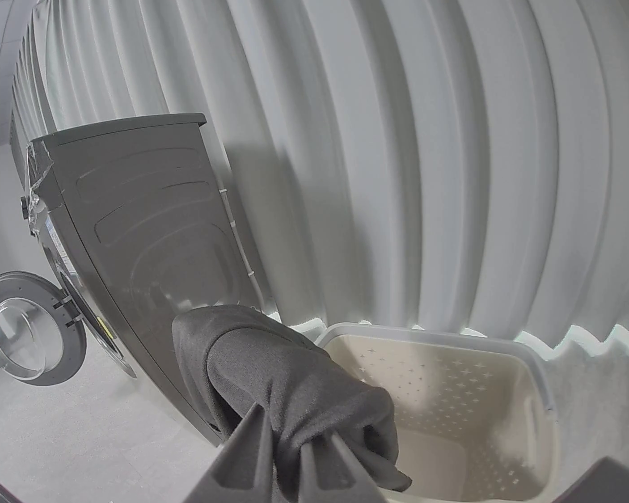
- how far away is point <375, 378> from the camera in this shot
Measure in m. Answer in JSON.
- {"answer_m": 0.451}
- Is the camera more than 1.9 m away from point <321, 292>? Answer in JSON.
- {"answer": false}
- closer to camera: point <247, 209> or point <423, 333>? Answer in JSON.
- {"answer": "point <423, 333>"}
- At what distance from the camera does point <90, 320> appear, in m? Answer in JSON.
- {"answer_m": 0.520}
- Tell me if point <317, 239> is nearer to the camera than 0.45 m. Answer in JSON.
- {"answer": false}
